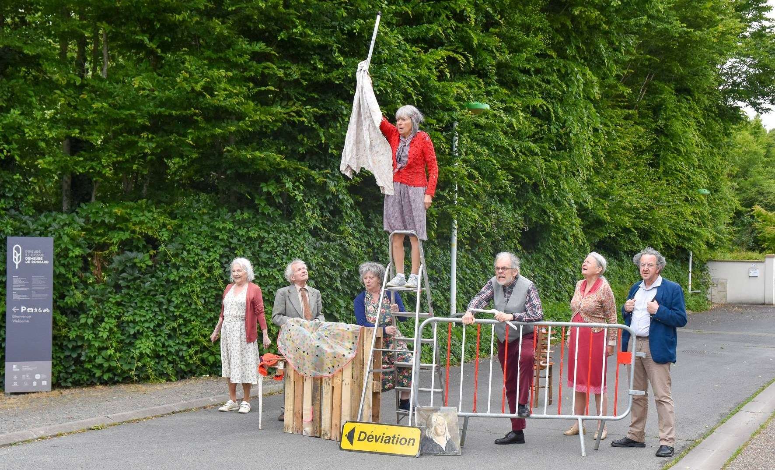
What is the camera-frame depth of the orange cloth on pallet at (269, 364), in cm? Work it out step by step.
Edge pixels: (274, 354), (274, 379)
Physical span across the view ≈ 27.2 cm
Apparent span = 379 − 354 = 25 px
Focal length ≈ 1530 px
Depth = focal length × physical span / apparent span = 1530 × 27.2 / 25 = 1664.6 cm
